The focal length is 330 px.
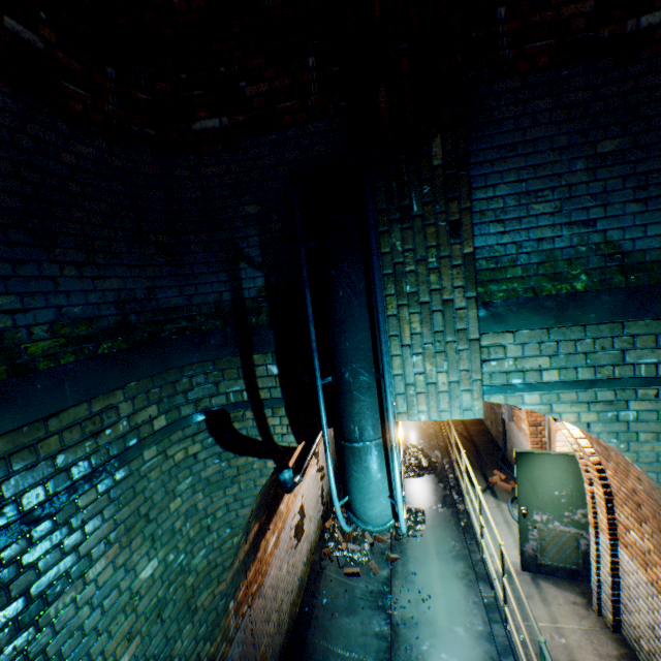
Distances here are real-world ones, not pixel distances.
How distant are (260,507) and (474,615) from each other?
4.71 m

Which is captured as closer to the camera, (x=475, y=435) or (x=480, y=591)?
(x=480, y=591)

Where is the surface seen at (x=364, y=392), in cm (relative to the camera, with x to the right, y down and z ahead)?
(25, 46, 243)

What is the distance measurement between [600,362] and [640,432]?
670 millimetres

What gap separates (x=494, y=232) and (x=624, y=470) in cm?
305

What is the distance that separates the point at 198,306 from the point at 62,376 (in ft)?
4.05

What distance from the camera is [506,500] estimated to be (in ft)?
23.4

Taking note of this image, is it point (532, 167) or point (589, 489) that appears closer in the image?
point (532, 167)

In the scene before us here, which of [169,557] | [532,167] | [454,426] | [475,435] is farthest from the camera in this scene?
[454,426]

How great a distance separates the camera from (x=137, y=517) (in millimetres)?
2500

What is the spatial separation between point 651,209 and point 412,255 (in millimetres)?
1740

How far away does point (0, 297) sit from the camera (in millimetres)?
1762

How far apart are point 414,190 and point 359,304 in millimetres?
1060

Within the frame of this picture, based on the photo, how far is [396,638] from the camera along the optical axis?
559 centimetres

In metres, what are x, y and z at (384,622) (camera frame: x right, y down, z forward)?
(0.95, 5.09, 5.77)

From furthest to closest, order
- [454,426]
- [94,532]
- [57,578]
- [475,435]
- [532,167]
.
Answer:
[454,426]
[475,435]
[532,167]
[94,532]
[57,578]

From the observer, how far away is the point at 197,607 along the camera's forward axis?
9.93ft

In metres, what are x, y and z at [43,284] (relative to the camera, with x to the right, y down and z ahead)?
(-1.72, -0.28, 1.99)

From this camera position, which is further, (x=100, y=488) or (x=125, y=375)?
(x=125, y=375)

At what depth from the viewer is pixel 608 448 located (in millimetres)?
3473

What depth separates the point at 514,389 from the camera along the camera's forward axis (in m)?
2.81

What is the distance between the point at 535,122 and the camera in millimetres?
2498

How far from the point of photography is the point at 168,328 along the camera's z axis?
291 cm
